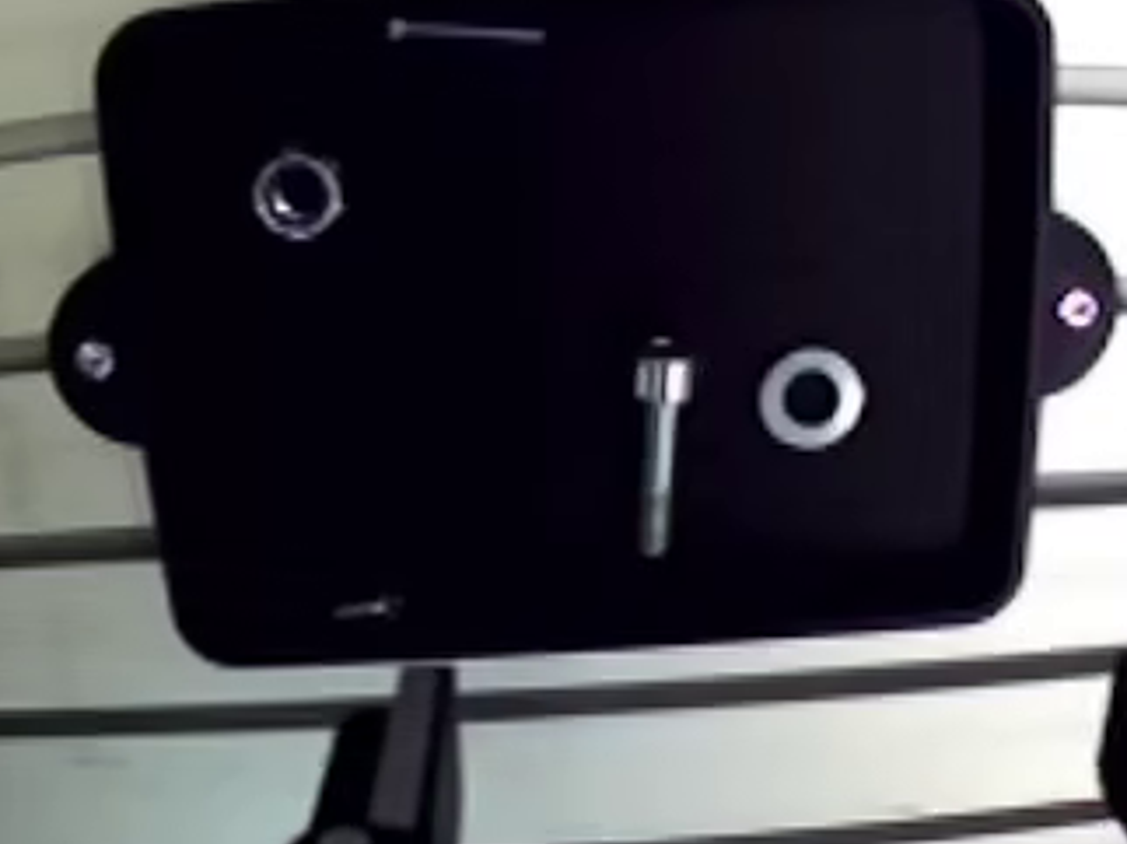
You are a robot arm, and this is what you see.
### What's the washer's width? Answer in a sentence.
The estimated width of the washer is 2.3 centimetres.

### Estimate the real-world distance between the nut near (295,197) and the black tray near (477,292). Answer in a sentence.
The 3D distance between the nut and the black tray comes to 4.4 centimetres.

